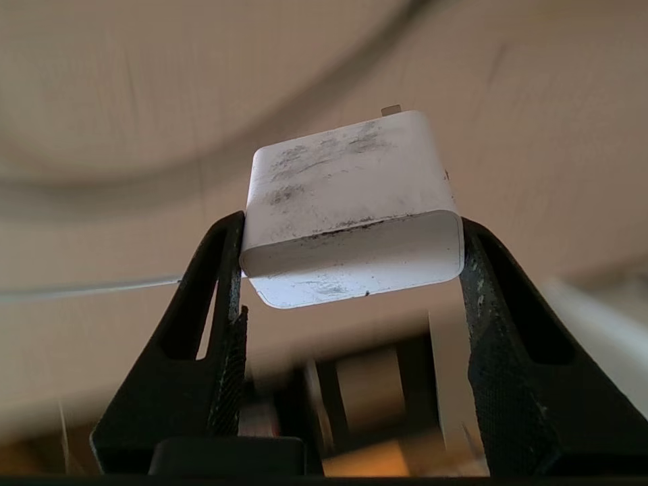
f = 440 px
1. Okay, how far behind point (5,179) does point (541,182) sit?
A) 0.099 meters
B) 0.156 meters
C) 0.063 meters
C
2. Which is farther from the spot the photo was taken from, point (167,185) or point (364,304)?
A) point (364,304)
B) point (167,185)
A
3. Compared with point (576,144), is point (68,219) farther from the camera?
A) Yes
B) No
B
4. Let me know the depth of point (88,246).
A) 0.228 meters
B) 0.083 meters
C) 0.163 meters
D) 0.116 meters
A
